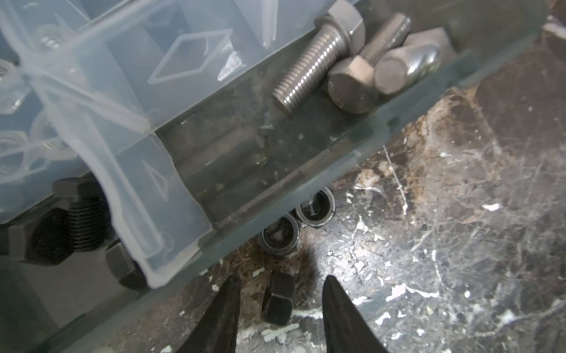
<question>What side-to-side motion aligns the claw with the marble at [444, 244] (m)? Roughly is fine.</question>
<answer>0.09m right.</answer>
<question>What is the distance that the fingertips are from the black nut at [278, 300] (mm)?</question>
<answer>6mm.</answer>
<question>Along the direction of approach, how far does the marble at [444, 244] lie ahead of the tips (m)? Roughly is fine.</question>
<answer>0.02m.</answer>
